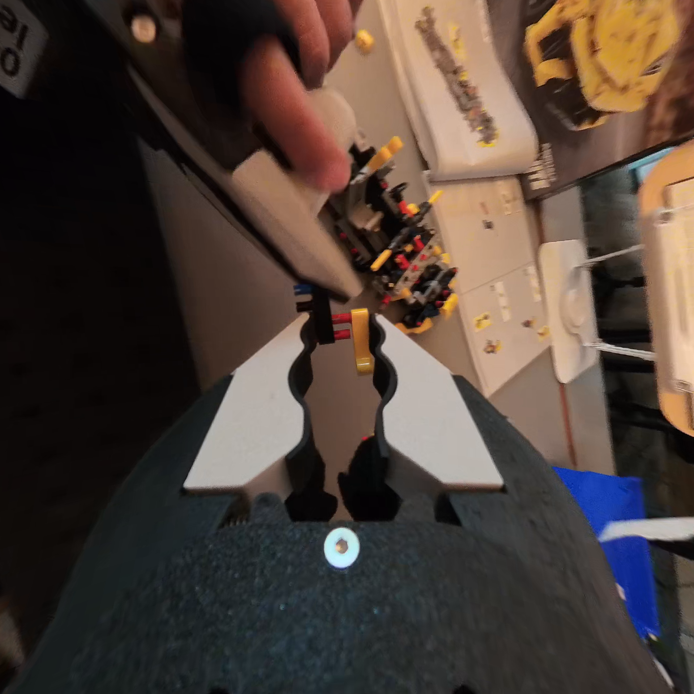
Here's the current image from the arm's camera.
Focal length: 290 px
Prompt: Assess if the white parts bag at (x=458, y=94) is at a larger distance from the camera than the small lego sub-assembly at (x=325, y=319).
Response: Yes

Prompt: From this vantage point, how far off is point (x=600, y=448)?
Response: 54.4 cm

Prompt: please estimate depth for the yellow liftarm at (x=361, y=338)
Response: 14.2 cm

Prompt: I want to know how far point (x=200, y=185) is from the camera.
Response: 13.1 cm

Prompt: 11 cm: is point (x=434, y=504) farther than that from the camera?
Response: No

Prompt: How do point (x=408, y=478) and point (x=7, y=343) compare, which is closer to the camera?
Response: Point (x=408, y=478)

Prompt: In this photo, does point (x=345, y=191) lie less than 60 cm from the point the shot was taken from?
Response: Yes

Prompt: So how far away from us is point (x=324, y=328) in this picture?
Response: 14.0 cm

